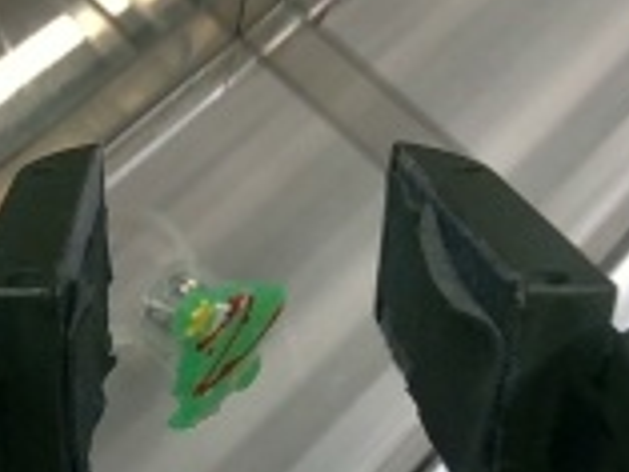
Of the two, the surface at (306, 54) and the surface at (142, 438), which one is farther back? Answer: The surface at (306, 54)
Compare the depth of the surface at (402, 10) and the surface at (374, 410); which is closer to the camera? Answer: The surface at (374, 410)
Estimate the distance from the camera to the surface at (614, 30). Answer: Approximately 0.204 m
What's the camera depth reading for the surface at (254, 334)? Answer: Approximately 0.115 m
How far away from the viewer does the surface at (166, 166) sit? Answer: Approximately 0.176 m
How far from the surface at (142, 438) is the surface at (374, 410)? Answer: Approximately 0.043 m
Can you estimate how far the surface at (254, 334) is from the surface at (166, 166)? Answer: Approximately 0.070 m
